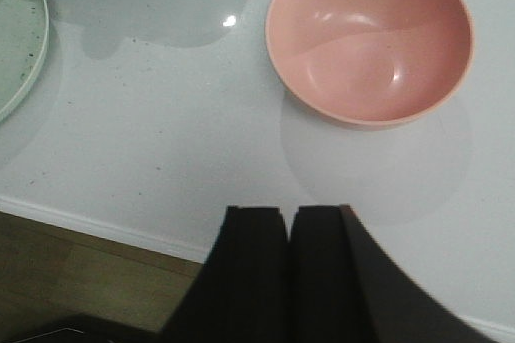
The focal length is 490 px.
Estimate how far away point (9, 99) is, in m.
0.356
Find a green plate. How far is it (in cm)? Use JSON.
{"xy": [6, 18], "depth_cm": 38.3}
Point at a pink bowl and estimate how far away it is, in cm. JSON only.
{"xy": [368, 30], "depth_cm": 37.3}
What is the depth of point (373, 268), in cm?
8.5
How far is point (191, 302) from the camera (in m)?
0.078
